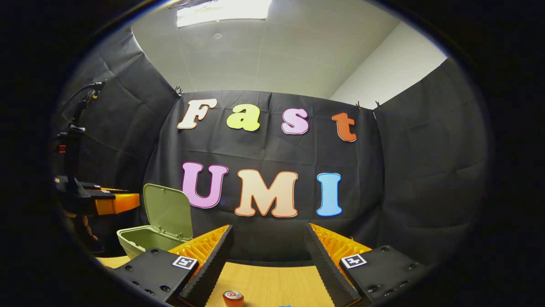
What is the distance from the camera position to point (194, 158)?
0.84 m

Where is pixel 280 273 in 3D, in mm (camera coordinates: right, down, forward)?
(44, 609, 470)

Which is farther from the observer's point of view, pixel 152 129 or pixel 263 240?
pixel 152 129

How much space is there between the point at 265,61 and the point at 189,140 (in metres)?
2.08

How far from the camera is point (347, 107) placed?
3.914 ft

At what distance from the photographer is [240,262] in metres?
0.63

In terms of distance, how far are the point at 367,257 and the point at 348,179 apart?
0.94 m

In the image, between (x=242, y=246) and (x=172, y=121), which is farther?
(x=172, y=121)

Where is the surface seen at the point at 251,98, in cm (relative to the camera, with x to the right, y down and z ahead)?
(-16.5, -50.9, 113.9)

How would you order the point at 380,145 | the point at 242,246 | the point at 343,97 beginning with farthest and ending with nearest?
the point at 343,97 > the point at 380,145 > the point at 242,246

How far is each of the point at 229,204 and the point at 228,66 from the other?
2421 millimetres

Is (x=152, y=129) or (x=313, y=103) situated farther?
(x=313, y=103)

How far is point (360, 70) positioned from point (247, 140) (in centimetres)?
255.1

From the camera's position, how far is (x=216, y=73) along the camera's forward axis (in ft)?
6.99

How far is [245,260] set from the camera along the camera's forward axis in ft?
2.09

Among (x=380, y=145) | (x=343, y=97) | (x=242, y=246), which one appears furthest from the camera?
(x=343, y=97)

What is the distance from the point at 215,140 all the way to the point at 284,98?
0.67m

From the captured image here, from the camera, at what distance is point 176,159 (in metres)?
0.83

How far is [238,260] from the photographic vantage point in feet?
2.08

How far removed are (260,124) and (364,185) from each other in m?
0.85

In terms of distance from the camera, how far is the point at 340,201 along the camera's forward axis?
818 millimetres

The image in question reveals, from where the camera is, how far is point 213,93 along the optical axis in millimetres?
1159

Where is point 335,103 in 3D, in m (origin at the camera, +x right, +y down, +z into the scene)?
(0.559, -0.522, 1.196)
